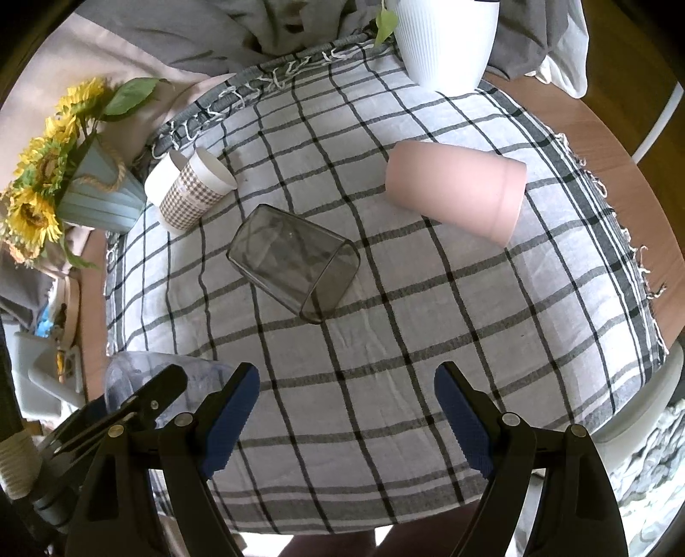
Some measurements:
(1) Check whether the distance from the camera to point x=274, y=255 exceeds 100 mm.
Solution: yes
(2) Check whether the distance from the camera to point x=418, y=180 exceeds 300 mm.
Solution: no
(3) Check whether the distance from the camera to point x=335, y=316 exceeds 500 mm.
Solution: no
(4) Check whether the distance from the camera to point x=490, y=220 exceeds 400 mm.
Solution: no
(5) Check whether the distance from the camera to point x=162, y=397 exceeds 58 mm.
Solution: yes
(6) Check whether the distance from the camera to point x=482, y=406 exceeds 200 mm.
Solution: no
